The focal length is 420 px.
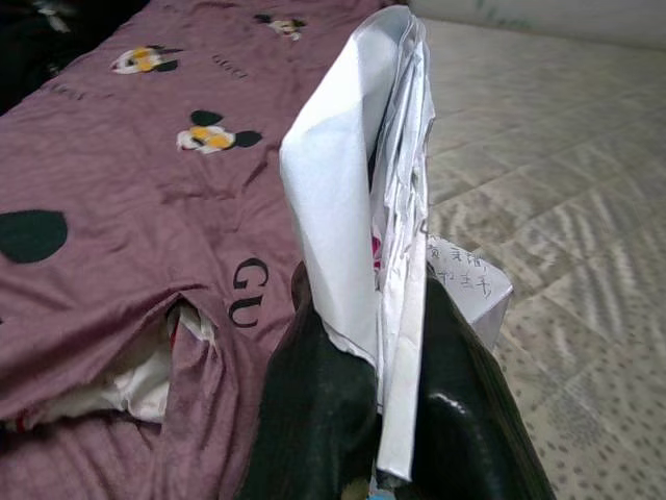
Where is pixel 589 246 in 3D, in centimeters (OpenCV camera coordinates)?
(35.5, -0.2, 57.8)

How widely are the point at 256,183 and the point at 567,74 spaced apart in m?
0.820

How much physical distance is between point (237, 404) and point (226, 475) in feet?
0.158

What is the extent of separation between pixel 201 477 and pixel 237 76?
0.715 metres

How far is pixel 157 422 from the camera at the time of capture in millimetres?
344

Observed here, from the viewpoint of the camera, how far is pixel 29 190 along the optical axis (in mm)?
560

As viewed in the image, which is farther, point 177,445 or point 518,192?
point 518,192

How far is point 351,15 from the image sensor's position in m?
1.055

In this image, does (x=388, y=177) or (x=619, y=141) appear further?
(x=619, y=141)

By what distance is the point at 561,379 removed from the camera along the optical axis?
435mm

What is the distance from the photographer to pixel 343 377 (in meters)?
0.057

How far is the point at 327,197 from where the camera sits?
0.061 m

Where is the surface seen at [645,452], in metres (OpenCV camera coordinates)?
(0.290, 0.187, 0.390)

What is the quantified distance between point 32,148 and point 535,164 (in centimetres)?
78.7

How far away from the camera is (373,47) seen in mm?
76

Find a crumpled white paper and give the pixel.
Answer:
[364, 197]

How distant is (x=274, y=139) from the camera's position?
0.666 m

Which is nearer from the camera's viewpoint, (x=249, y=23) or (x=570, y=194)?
(x=570, y=194)
